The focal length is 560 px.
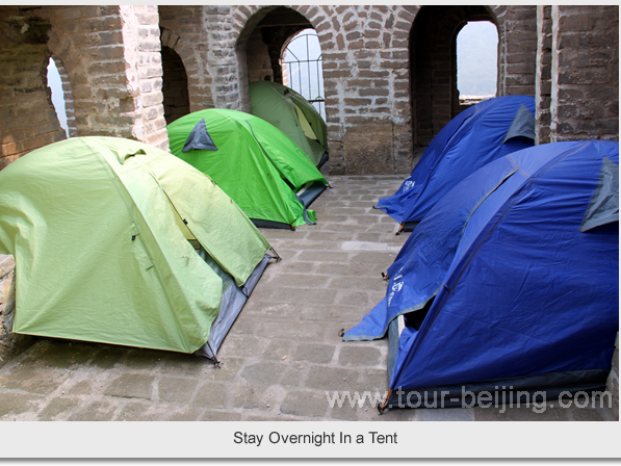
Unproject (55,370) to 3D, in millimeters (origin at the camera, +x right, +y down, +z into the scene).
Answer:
(-1725, 933, 3816)

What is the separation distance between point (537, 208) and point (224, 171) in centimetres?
418

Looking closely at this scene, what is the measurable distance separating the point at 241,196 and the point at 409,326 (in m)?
3.49

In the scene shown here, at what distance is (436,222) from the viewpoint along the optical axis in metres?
4.13

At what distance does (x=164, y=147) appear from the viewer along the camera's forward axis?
5767 mm

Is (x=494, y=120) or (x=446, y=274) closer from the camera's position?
(x=446, y=274)

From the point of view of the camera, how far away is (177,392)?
11.7 ft

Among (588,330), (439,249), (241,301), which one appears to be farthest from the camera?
(241,301)

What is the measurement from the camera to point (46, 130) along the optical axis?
6.66 metres

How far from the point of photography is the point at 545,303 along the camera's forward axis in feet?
10.2

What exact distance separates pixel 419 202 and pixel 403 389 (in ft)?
11.0

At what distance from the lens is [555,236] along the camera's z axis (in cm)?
317

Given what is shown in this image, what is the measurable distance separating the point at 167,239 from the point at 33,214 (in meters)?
0.96

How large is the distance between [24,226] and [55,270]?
1.32ft

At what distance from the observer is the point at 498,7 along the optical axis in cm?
782

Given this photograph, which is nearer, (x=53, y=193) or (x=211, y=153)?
(x=53, y=193)

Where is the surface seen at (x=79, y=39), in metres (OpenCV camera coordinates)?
(-2.11, -1.77, 5.15)

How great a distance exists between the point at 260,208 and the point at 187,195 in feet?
6.63

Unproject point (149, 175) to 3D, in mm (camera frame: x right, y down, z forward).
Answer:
(-1233, -441, 4310)

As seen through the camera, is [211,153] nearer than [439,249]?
No

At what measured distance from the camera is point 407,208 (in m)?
6.56

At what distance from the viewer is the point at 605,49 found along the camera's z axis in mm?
3830

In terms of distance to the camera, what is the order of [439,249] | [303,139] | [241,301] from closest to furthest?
[439,249] → [241,301] → [303,139]
